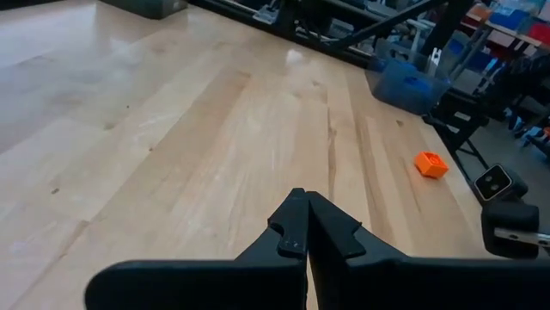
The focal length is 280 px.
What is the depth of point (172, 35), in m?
0.511
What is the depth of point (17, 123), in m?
0.249
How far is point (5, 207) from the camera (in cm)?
19.2
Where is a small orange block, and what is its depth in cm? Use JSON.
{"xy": [432, 167], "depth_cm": 39.8}
